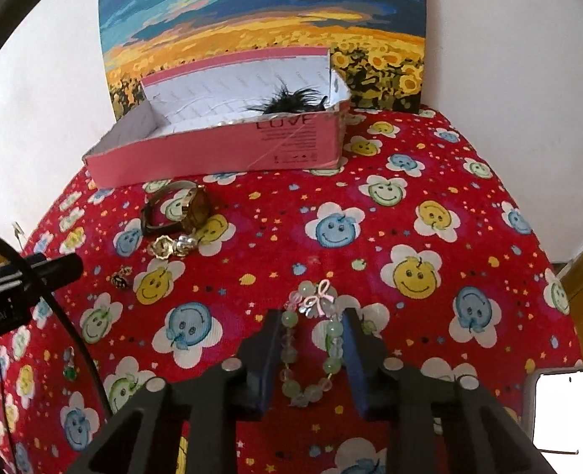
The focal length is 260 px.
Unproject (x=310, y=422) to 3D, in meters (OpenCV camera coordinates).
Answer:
(0.007, 0.080, 0.090)

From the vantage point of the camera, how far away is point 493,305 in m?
0.11

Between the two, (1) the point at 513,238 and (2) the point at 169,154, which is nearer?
(1) the point at 513,238

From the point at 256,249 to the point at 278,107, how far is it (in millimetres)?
147

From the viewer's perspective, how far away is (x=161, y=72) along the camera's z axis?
278 millimetres

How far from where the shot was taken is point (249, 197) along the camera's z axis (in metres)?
0.19

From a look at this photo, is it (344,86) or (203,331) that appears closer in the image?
(203,331)

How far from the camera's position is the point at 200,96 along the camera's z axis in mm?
316

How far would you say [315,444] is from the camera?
8.2cm

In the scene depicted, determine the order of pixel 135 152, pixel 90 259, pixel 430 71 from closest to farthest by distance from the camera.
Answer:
pixel 90 259 < pixel 135 152 < pixel 430 71

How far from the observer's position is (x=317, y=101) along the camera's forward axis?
237 millimetres

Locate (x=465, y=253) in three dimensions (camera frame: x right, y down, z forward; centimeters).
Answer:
(11.3, 1.0, 14.1)

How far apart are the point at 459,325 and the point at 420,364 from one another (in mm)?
33

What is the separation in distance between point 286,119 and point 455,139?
0.21 m

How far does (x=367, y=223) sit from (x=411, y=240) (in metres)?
0.03

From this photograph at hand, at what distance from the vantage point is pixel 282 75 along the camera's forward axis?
0.29 metres

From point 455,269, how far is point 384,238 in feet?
0.17

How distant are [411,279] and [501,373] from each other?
7.9cm

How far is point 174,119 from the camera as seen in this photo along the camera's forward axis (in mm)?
342

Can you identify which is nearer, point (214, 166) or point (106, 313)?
point (106, 313)

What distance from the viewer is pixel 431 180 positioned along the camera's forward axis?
0.640ft

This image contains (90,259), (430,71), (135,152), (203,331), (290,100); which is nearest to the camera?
(203,331)

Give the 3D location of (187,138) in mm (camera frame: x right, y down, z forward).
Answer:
(-87, -82, 191)
